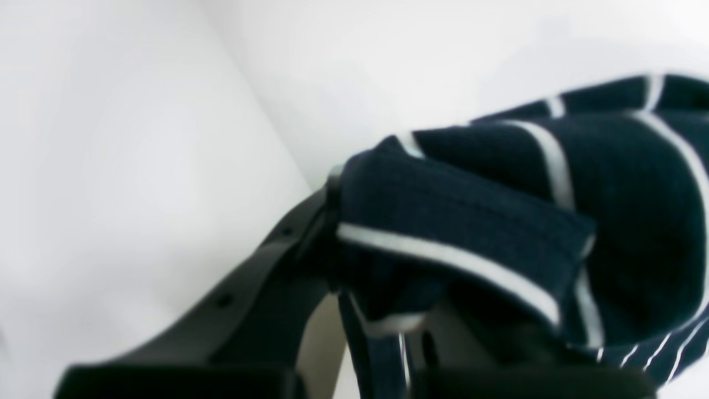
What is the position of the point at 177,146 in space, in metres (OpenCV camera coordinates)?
(-0.296, -0.091, 0.485)

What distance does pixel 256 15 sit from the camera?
56.9cm

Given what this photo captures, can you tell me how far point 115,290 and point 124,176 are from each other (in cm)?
15.3

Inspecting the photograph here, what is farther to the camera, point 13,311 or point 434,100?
point 434,100

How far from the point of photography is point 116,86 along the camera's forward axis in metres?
0.423

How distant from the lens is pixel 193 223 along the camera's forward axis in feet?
1.610

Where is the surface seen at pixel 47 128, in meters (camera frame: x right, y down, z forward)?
(-0.373, -0.088, 0.352)

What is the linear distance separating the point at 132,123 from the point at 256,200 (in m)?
0.240

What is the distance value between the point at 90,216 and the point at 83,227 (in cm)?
1.5

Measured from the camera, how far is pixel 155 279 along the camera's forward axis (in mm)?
434

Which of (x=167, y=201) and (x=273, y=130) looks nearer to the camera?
(x=167, y=201)

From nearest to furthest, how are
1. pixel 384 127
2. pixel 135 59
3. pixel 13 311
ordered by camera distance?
1. pixel 13 311
2. pixel 135 59
3. pixel 384 127

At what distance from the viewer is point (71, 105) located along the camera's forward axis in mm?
375

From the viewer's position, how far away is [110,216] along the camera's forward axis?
0.393m

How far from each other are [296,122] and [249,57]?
15.7 cm

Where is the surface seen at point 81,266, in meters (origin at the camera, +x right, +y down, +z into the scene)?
(-0.341, 0.078, 0.363)

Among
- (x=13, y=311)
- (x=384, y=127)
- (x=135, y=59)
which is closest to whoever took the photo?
(x=13, y=311)

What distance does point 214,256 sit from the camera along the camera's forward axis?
516 millimetres

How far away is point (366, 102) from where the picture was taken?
61.5 centimetres

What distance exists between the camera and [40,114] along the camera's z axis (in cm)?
34.9

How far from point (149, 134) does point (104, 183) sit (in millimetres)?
99

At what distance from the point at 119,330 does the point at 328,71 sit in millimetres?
537

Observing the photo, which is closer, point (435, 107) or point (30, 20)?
point (30, 20)
